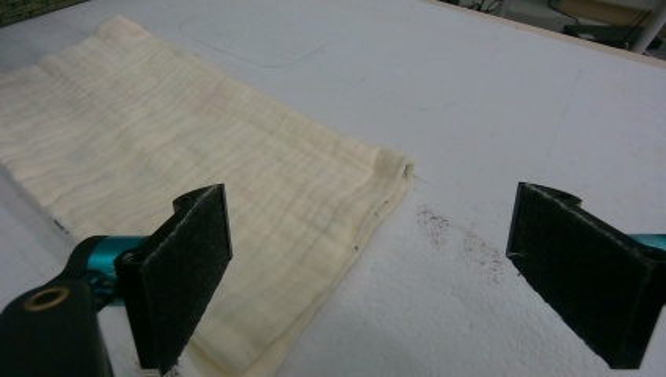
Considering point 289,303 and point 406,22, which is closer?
point 289,303

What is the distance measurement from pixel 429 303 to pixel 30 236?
199 millimetres

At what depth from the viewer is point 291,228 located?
179 millimetres

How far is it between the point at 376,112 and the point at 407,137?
0.034m

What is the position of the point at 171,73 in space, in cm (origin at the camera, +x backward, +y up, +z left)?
(-27.6, 9.3, 13.1)

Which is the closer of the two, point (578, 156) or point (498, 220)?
point (498, 220)

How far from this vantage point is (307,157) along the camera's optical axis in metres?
0.215

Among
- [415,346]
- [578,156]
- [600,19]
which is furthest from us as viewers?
[600,19]

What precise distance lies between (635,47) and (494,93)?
1.746 m

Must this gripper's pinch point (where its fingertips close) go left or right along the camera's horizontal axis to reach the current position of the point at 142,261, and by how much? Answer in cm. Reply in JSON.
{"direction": "left", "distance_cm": 4.4}

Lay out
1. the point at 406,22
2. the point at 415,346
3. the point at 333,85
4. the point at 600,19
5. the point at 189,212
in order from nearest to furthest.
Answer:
1. the point at 189,212
2. the point at 415,346
3. the point at 333,85
4. the point at 406,22
5. the point at 600,19

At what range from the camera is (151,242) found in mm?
69

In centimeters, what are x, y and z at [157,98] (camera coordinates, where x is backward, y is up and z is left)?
(-25.4, 6.7, 13.0)

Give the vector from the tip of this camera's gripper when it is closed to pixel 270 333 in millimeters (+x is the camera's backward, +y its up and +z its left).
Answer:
(-31, -55, 35)

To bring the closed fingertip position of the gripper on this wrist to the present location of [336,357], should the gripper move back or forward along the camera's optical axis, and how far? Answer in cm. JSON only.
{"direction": "forward", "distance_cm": 2.5}

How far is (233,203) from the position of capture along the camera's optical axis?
0.622 ft

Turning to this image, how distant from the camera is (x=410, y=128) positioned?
0.239 metres

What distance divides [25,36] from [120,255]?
37.8 cm

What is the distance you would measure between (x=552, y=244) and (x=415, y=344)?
0.272 feet

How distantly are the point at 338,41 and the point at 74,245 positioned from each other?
26.4 centimetres

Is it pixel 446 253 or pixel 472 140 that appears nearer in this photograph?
pixel 446 253

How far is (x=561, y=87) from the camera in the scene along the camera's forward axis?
28.0cm

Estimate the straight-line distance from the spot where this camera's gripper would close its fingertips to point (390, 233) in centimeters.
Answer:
7.2

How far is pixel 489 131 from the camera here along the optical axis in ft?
0.783

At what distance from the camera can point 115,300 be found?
67mm

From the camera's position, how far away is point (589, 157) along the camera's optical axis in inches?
8.79

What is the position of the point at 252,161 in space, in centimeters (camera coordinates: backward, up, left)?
(-21.2, 1.7, 5.0)
